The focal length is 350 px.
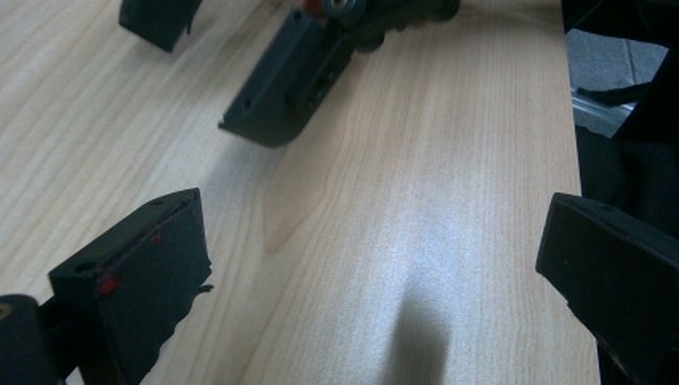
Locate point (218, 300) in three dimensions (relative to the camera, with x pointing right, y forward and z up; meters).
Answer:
(-0.041, 0.117, -0.036)

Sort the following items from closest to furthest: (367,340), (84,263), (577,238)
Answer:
1. (84,263)
2. (577,238)
3. (367,340)

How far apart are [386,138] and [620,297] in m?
0.109

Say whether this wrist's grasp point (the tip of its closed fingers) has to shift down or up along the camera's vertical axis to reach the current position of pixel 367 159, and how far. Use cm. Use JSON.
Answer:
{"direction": "up", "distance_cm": 2.2}

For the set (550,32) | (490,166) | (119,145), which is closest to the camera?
(119,145)

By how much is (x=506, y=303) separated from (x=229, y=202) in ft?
0.371

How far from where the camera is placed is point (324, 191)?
0.144 m

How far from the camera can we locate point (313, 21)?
90 mm

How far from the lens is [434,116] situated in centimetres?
17.3

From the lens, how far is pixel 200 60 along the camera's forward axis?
16.9 centimetres

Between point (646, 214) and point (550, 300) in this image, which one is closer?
point (550, 300)

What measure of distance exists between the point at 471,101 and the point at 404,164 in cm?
5.9

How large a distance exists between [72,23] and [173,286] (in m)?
0.170

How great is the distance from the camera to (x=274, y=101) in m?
0.098

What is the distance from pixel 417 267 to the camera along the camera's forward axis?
13.4 cm

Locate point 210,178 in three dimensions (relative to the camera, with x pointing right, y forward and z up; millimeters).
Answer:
(-52, 139, 6)

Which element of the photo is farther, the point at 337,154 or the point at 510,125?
the point at 510,125

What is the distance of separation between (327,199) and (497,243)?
7.3 cm

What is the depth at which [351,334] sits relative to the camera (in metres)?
0.118

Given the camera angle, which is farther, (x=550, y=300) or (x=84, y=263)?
(x=550, y=300)

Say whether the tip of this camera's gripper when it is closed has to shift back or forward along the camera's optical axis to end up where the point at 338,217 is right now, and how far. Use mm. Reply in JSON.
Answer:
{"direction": "forward", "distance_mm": 25}

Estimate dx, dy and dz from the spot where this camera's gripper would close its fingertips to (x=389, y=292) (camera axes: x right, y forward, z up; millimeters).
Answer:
(9, 14, -29)

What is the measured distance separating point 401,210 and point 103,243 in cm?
10.7

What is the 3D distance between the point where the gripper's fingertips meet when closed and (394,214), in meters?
0.032

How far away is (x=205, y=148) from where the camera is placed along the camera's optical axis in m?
0.145

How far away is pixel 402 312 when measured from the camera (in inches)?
4.90

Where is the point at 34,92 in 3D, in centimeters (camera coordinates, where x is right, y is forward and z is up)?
(-13.0, 14.7, 4.3)
